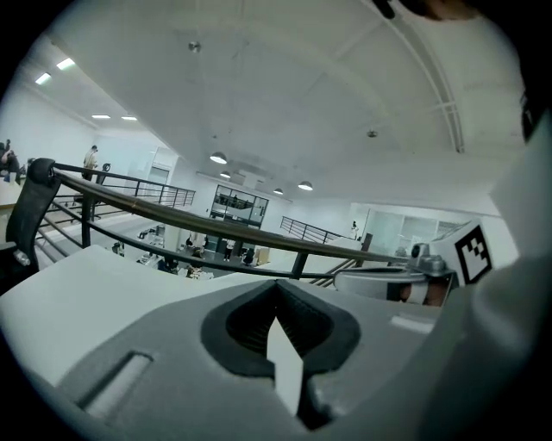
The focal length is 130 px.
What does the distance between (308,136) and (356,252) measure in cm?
377.0

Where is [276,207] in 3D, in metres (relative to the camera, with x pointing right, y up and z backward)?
(-0.011, 0.751, -8.163)

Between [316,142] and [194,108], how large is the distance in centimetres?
373.6

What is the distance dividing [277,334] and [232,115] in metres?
4.59

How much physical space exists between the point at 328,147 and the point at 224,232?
431.8 cm

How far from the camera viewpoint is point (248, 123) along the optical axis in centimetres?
344.1

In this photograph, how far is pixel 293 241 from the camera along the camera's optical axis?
769mm

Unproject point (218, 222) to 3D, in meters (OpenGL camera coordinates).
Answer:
(-0.294, -0.019, -0.629)

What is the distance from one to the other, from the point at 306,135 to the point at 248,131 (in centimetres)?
190.8

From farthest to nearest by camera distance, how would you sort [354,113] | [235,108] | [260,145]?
[260,145], [235,108], [354,113]

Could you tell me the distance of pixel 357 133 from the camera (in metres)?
2.67

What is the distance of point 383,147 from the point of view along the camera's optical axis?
269.1 centimetres

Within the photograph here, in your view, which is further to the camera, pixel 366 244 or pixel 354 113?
pixel 366 244

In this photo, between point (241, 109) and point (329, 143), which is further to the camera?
point (329, 143)

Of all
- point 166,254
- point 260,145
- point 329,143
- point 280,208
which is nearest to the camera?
point 166,254

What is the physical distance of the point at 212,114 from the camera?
306.1 cm

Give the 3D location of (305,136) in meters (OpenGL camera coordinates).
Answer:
(0.892, 2.535, -3.552)

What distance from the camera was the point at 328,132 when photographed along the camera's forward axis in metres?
3.07

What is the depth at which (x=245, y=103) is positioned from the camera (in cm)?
265.4

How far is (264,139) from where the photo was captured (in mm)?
4156

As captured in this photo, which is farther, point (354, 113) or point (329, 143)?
point (329, 143)

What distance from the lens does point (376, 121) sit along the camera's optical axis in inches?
80.45

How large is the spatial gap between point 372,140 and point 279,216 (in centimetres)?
630.9
